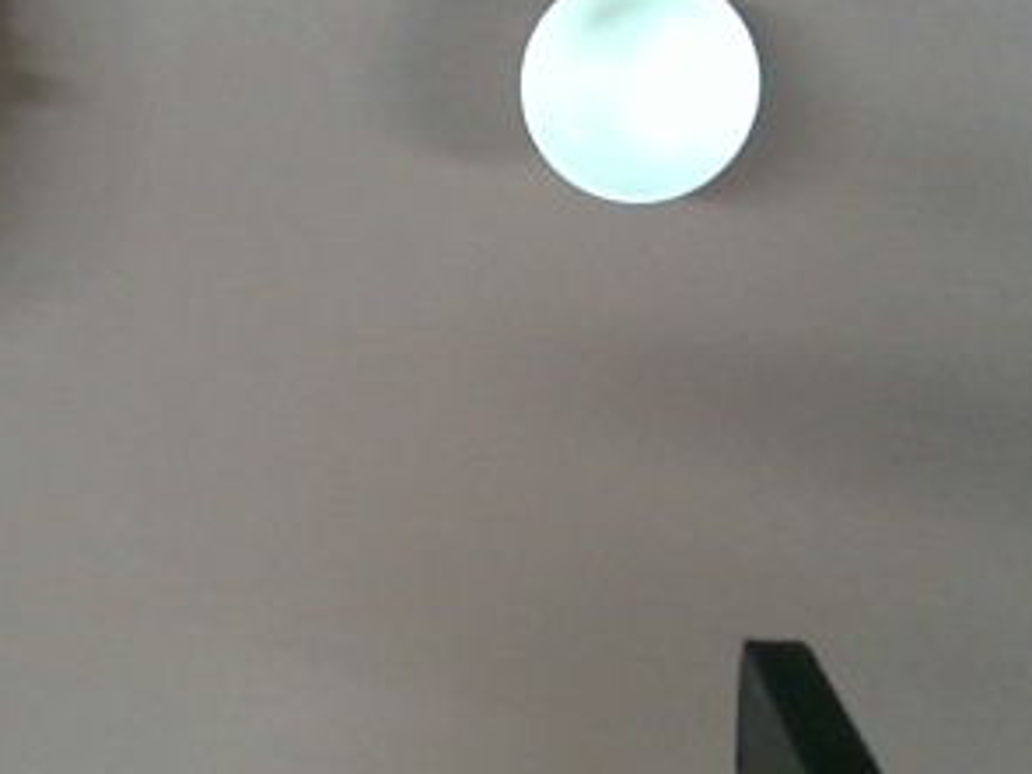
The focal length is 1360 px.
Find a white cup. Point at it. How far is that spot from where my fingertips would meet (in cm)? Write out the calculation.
Where the fingertips would meet: pixel (338, 714), depth ≈ 16.4 cm
White cup: pixel (641, 71), depth ≈ 46.4 cm
Forward = object depth - fingertip depth = 46.4 - 16.4 = 30.0 cm
Right of the fingertips ≈ 8.5 cm
Down from the fingertips ≈ -10.6 cm
Total distance = sqrt(forward^2 + right^2 + down^2) = sqrt(30.0^2 + 8.5^2 + (-10.6)^2) = 32.9 cm
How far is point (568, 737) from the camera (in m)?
0.58
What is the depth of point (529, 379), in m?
0.55
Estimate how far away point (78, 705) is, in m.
0.60
